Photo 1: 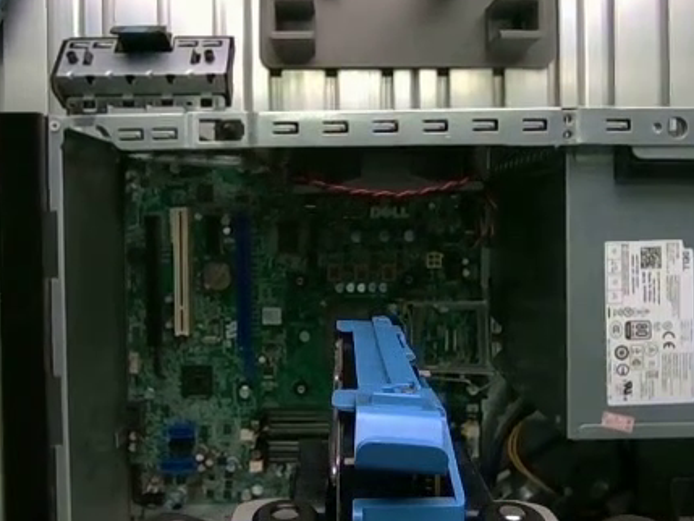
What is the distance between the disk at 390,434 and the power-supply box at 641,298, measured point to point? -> 8.7 inches.
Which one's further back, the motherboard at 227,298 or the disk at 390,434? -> The motherboard.
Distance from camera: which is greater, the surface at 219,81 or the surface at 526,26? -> The surface at 526,26.
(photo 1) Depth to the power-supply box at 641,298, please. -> 11.9 inches.
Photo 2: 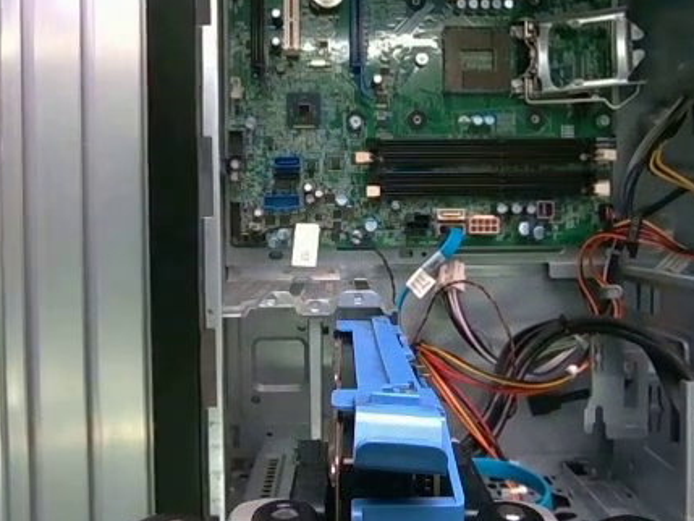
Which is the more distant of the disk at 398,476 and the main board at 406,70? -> The main board.
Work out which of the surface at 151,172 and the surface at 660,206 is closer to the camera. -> The surface at 151,172.
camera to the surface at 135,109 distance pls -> 16.4 inches.
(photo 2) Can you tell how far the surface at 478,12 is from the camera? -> 15.5 inches.
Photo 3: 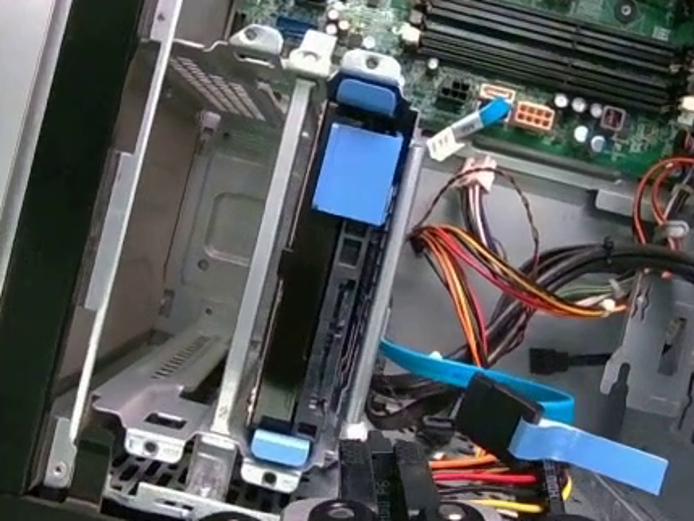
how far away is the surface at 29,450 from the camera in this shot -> 6.9 inches.
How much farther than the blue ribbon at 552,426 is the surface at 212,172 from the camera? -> 7.9 inches.
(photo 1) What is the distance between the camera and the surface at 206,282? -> 17.1 inches.
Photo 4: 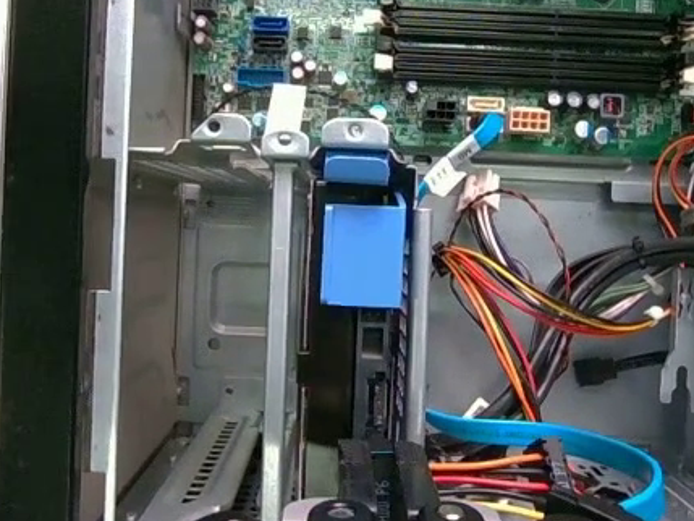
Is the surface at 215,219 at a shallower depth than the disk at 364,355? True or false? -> False.
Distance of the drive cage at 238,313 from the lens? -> 12.7 inches.
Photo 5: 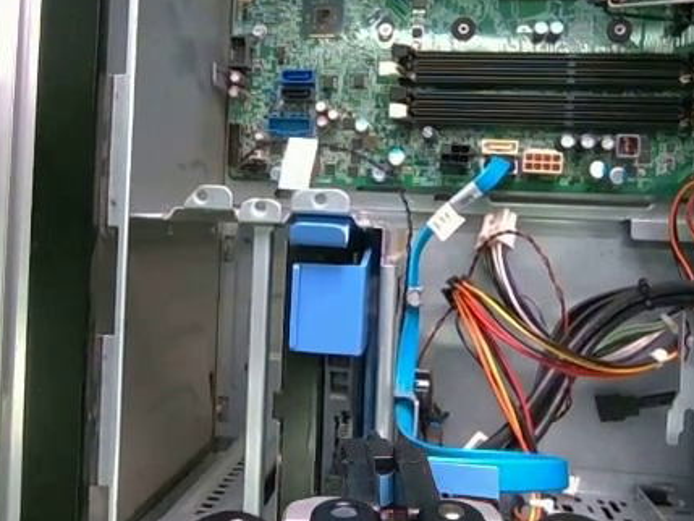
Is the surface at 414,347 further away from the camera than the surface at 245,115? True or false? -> False.
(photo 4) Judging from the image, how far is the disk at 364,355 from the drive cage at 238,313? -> 6.4 inches.
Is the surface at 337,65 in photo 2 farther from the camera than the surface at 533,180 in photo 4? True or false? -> True.
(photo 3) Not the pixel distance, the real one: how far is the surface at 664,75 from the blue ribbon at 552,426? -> 9.9 inches.
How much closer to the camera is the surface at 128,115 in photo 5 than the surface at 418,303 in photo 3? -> 6.3 inches.
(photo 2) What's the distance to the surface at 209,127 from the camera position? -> 9.9 inches.
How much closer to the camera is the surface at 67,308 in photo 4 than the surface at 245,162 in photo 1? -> 11.1 inches.
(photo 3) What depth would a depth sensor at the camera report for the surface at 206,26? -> 11.4 inches.
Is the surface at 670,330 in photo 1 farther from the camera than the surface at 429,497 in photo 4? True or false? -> True.
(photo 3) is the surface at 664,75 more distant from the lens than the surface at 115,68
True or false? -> True.
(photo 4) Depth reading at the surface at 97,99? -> 6.0 inches.
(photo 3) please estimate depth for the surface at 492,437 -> 5.5 inches.
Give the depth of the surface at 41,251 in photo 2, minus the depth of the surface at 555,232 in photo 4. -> 4.1 inches.
